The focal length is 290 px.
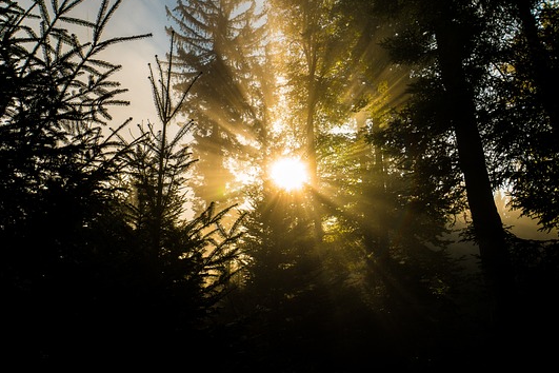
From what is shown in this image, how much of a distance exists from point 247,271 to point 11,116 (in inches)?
265

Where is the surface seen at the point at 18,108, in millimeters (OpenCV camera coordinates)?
(-2503, -750, 2699)

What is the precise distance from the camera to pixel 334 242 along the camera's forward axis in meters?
13.7

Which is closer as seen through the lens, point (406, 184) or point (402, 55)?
point (402, 55)

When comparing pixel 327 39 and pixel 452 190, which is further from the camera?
pixel 327 39

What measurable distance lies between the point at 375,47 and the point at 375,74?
6.33 feet

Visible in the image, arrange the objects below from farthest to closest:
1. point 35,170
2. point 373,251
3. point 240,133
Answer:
point 240,133, point 373,251, point 35,170

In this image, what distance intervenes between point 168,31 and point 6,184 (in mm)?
19417

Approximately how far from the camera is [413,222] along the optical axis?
14871 mm

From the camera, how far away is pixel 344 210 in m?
13.0

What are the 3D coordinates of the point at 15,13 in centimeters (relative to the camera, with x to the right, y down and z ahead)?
(-259, -170, 275)

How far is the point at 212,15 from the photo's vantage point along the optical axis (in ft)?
64.9

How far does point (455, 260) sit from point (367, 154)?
7.62 m

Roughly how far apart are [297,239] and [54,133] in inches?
256

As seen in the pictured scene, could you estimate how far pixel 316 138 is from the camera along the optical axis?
43.3 ft

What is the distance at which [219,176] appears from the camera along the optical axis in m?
22.9

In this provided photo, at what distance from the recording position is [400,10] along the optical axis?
7.88m

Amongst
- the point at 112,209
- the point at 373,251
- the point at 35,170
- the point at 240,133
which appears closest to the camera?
the point at 35,170

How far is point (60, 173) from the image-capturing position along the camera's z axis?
2744mm

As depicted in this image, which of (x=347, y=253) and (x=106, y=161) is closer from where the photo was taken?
(x=106, y=161)

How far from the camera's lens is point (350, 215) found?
13.0 metres

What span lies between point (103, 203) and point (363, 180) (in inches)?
487

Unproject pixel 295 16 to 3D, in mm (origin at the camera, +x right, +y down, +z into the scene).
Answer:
(709, -7756, 13351)
